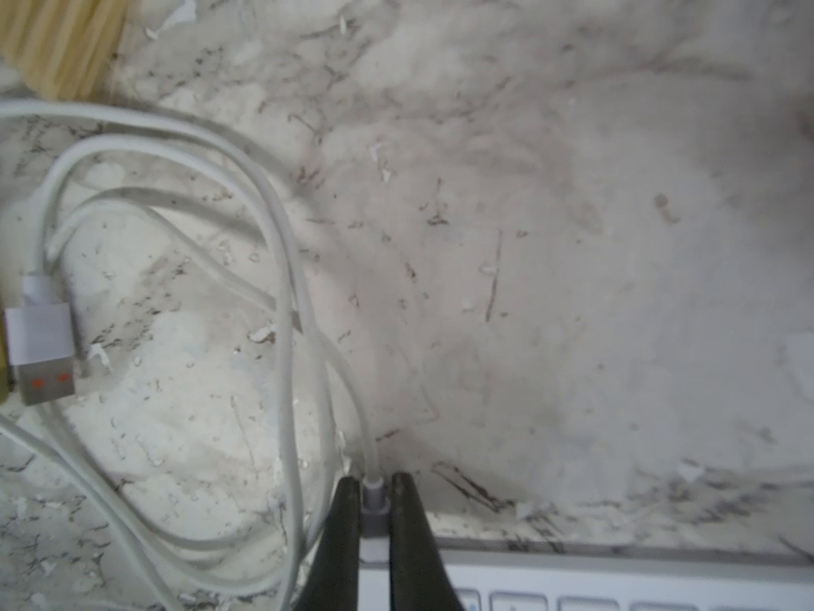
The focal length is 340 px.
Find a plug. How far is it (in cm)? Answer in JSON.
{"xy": [36, 323], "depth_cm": 10.4}
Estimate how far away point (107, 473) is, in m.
0.120
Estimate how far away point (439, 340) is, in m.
0.088
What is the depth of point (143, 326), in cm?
10.5
